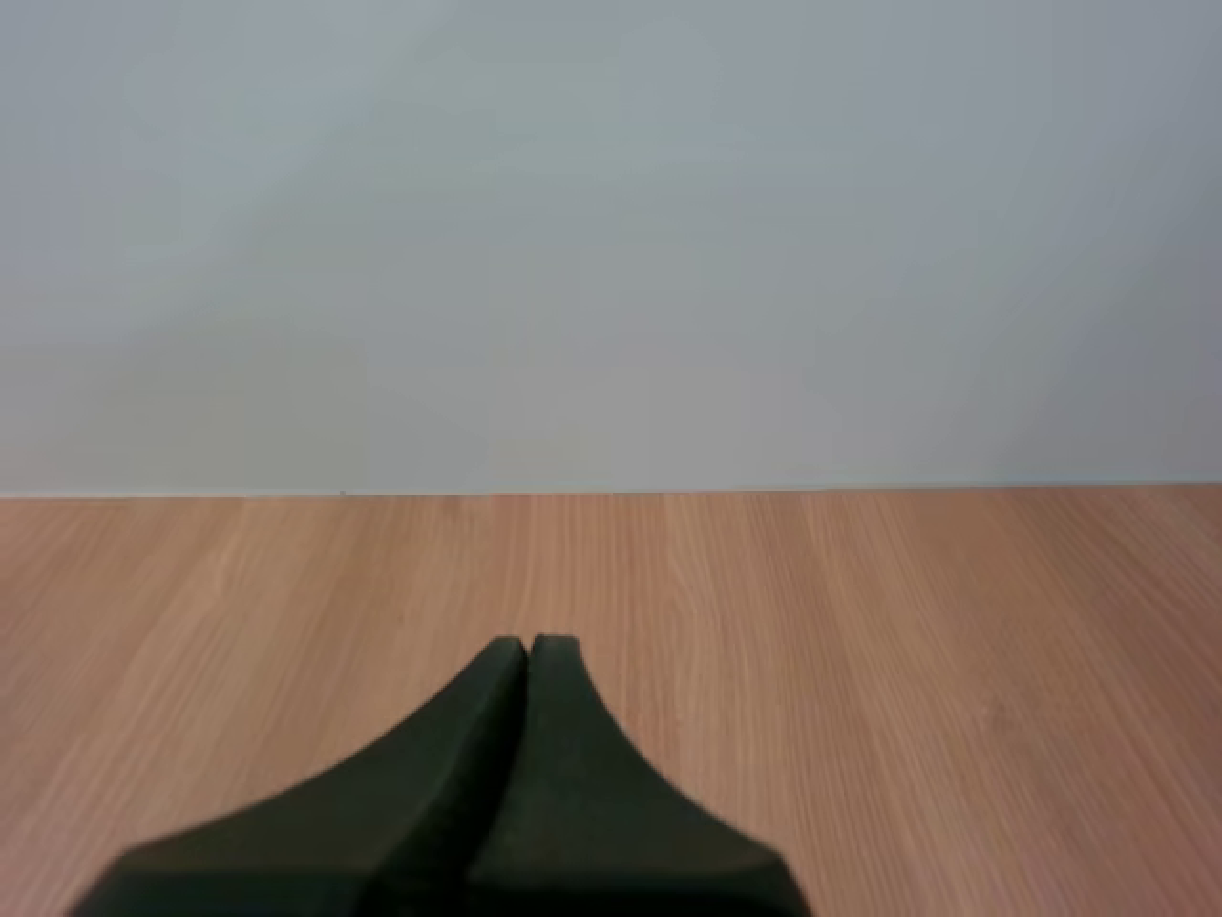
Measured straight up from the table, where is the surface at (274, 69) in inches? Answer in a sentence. It's 9.5in up.
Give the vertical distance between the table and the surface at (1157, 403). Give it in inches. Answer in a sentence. It's 2.2in up.
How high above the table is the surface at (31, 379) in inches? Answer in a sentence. It's 3.5in up.
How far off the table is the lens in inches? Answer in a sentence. The camera is at 11.1in.
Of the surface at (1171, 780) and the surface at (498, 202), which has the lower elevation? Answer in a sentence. The surface at (1171, 780) is lower.
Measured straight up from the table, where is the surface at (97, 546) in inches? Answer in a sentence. It's 0.0in up.
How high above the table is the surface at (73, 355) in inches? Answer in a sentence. Its height is 4.1in.
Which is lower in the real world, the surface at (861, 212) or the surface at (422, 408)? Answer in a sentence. It's the surface at (422, 408).
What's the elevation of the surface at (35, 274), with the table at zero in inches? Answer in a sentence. Its height is 5.9in.
